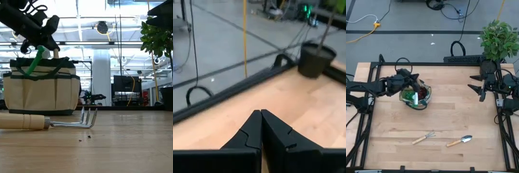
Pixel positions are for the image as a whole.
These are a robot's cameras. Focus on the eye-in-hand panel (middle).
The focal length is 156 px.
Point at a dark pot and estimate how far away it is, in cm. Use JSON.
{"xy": [316, 58], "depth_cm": 51.3}
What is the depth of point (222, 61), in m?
2.31
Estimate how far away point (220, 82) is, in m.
1.91
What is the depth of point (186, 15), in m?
3.39
